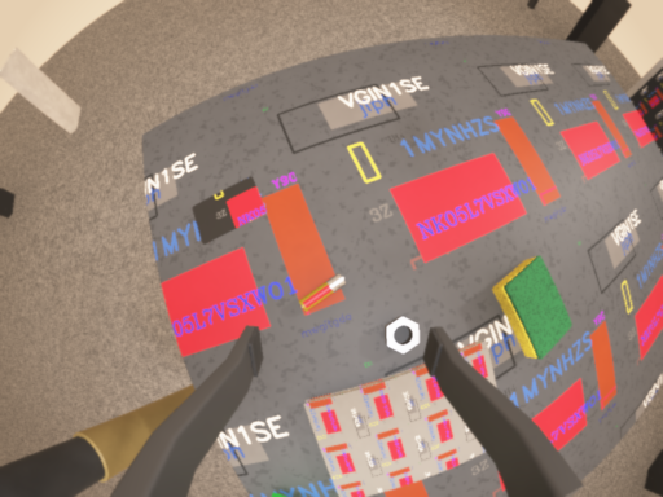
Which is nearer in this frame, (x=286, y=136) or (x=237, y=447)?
(x=237, y=447)

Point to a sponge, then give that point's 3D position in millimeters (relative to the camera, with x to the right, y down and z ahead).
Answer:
(534, 307), at (222, 65, 243)

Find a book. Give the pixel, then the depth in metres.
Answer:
(394,429), 0.241 metres

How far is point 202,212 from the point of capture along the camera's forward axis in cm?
31.0

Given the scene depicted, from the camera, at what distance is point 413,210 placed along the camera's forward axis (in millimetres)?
303

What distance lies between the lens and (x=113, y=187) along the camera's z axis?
1141 millimetres

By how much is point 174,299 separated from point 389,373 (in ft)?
0.847

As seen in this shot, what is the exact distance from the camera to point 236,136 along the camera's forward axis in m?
0.333

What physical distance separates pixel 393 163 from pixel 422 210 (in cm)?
6.7

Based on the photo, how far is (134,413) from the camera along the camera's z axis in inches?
14.36

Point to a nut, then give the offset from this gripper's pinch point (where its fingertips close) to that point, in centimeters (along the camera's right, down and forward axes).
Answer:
(409, 339), offset (7.2, 3.8, 11.4)

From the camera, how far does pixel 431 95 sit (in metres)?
0.340

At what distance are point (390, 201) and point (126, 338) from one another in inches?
50.72

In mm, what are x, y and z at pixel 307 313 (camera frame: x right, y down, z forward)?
(-25, 68, 283)

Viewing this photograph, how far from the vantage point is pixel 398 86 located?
0.344m

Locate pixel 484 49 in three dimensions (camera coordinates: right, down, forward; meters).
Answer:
(0.285, -0.370, 0.367)

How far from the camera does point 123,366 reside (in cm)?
94.6

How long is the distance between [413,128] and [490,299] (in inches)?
9.12

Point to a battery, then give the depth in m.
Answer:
[323,291], 0.273 m

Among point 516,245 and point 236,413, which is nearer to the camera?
point 236,413

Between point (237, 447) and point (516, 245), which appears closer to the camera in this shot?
point (237, 447)

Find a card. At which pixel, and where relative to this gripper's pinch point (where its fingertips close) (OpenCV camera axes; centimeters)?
(228,210), offset (-12.9, -10.0, 15.9)
